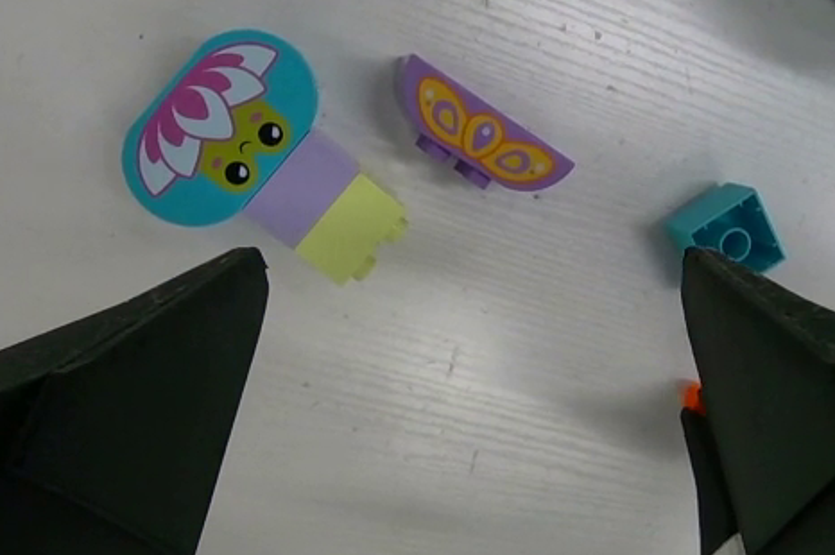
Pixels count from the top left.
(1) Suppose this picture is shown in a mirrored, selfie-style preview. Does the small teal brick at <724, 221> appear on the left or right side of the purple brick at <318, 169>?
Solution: Left
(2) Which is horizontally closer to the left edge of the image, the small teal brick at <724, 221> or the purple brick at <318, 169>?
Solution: The purple brick
